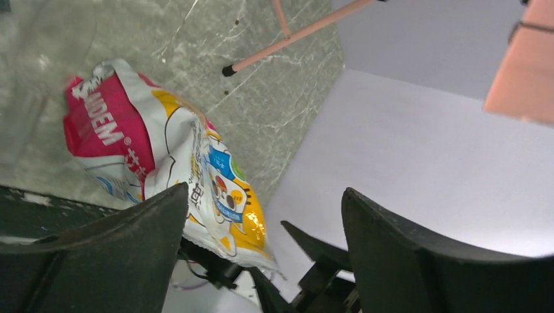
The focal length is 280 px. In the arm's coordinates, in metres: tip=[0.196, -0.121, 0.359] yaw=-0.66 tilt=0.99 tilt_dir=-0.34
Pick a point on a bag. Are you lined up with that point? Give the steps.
Bag: at (145, 143)
Where the gripper would land if lowered vertically: (13, 68)
Offset right in the image: about 0.031 m
Offset up in the image: about -0.050 m
Image right, in the arm's axes = (cos(yaw), sin(yaw)) = (cos(-0.66), sin(-0.66)) = (0.790, -0.613)
Image up, in the arm's axes = (-sin(yaw), cos(yaw)) = (0.613, 0.790)
Move = offset right * image right + offset up * image up = 0.031 * (0.790, -0.613) + (-0.050) * (0.613, 0.790) = (-0.006, -0.059) m
Goal = tip + move = (0.196, -0.121) + (-0.006, -0.059) = (0.190, -0.180) m
Distance to move = sqrt((-0.006)^2 + (-0.059)^2) = 0.059 m
Lined up (within 0.02 m)? 0.059 >= 0.02, so no
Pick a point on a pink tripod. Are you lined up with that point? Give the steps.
Pink tripod: at (304, 32)
Where the gripper would land if lowered vertically: (13, 68)
Offset right in the image: about 0.352 m
Offset up in the image: about 0.001 m
Image right, in the arm's axes = (cos(yaw), sin(yaw)) = (cos(-0.66), sin(-0.66)) = (0.790, -0.613)
Image up, in the arm's axes = (-sin(yaw), cos(yaw)) = (0.613, 0.790)
Move = offset right * image right + offset up * image up = 0.352 * (0.790, -0.613) + 0.001 * (0.613, 0.790) = (0.279, -0.215) m
Goal = tip + move = (0.196, -0.121) + (0.279, -0.215) = (0.475, -0.336) m
Distance to move = sqrt(0.279^2 + (-0.215)^2) = 0.352 m
Lined up (within 0.02 m)? 0.352 >= 0.02, so no
